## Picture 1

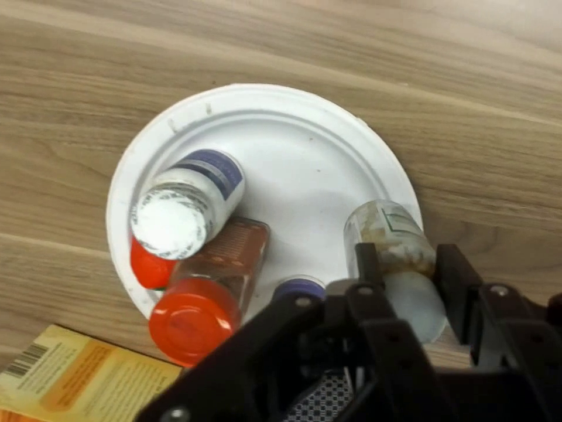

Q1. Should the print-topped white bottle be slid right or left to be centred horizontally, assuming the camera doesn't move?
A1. right

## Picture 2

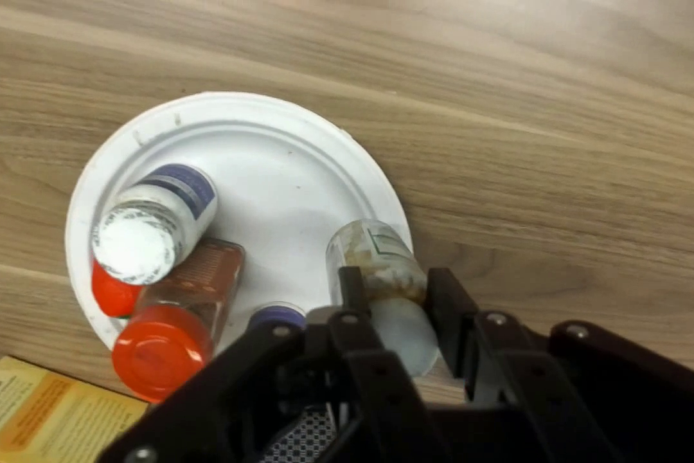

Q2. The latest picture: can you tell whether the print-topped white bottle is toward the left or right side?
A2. left

